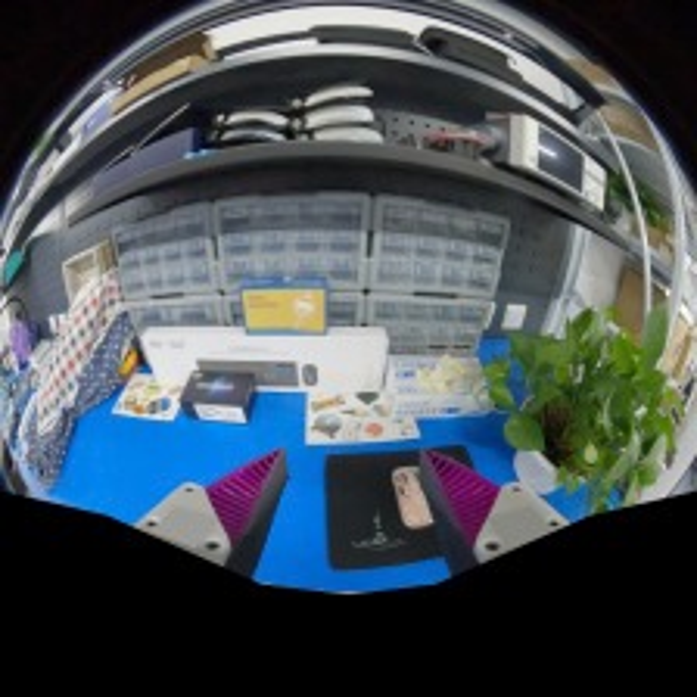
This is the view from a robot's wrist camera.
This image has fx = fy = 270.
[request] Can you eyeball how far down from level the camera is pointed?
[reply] approx. 34°
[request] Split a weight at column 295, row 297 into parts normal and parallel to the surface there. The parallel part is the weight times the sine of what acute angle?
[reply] approx. 88°
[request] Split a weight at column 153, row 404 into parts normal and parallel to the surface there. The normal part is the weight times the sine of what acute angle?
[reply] approx. 88°
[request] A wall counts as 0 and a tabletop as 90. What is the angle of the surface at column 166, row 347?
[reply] approx. 3°
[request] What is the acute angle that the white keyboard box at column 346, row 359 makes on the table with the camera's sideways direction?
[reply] approx. 2°
